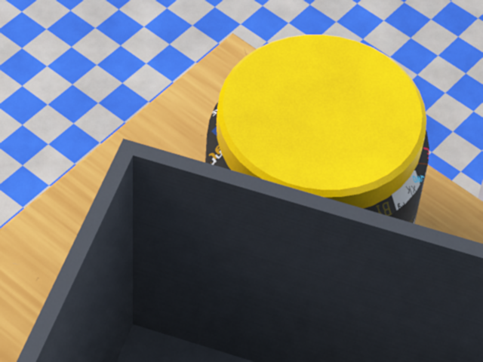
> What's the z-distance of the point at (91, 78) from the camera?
199 centimetres or so.
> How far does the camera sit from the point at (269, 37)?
Looks like 204 centimetres.
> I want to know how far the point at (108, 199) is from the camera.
Approximately 63 centimetres.
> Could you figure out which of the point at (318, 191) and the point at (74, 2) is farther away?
I think the point at (74, 2).
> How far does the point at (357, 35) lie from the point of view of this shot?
Its depth is about 205 centimetres.
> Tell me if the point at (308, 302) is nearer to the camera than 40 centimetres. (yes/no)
no
